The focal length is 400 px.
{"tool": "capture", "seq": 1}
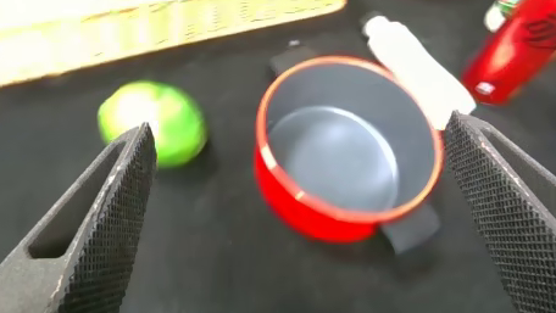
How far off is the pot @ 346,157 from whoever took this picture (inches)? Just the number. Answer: 14.7
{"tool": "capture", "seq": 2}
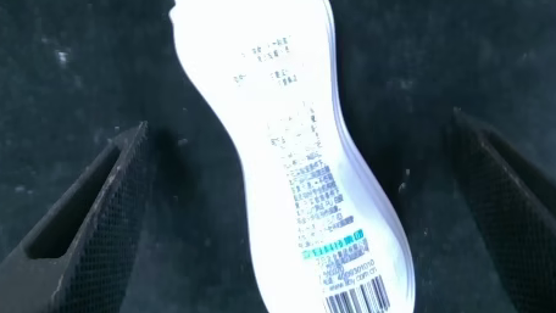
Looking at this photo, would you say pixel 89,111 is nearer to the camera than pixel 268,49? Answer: nope
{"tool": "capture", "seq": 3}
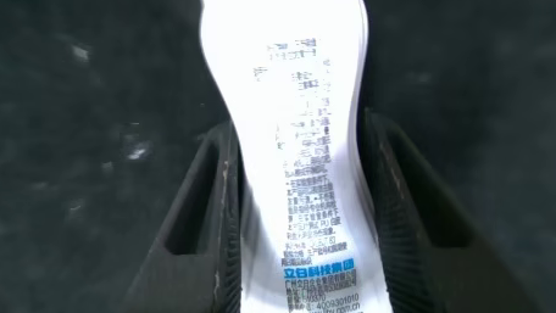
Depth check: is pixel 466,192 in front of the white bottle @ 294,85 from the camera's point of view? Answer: nope
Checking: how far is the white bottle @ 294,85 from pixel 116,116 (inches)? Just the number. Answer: 2.5
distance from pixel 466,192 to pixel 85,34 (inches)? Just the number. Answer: 5.8
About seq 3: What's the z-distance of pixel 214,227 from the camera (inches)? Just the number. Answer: 3.4
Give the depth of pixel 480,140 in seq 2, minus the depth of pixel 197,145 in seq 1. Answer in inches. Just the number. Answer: -8.4
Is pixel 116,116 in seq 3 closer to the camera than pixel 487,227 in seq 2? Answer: nope
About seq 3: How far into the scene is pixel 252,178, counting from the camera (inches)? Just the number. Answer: 4.3
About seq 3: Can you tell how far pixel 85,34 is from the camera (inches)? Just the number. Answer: 4.8
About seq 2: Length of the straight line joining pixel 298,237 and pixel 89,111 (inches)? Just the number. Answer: 3.1
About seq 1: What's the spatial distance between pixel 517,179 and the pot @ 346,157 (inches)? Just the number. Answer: 11.1
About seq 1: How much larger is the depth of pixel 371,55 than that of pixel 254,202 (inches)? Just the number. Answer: 4.0
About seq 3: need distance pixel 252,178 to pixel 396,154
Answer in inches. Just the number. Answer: 1.6
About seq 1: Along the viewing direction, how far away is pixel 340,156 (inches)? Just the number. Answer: 14.7
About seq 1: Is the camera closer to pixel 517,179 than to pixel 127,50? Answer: yep
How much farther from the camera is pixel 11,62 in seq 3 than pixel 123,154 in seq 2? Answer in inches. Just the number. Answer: 0.8
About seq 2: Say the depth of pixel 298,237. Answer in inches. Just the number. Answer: 4.4
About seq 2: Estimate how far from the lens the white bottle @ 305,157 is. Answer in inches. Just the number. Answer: 4.1
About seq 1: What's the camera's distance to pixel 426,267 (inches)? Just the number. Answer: 13.2
